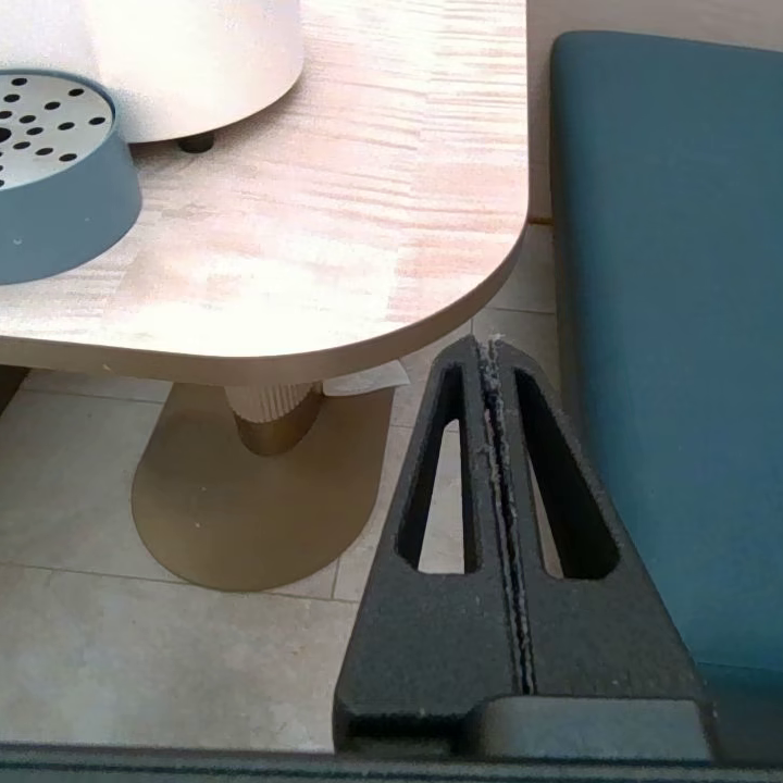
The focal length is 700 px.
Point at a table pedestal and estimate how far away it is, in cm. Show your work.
Position in the image: (258, 474)
Edges: (135, 477), (375, 494)
Size in pixels = √((375 - 135)² + (494 - 477)²) = 241 px
Real size ≈ 38.2 cm
Depth = focal length × real size / size in pixels = 700 × 38.2 / 241 = 111.0 cm
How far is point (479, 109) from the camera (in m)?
0.473
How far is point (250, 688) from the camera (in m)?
0.908
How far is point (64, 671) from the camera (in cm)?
91.6
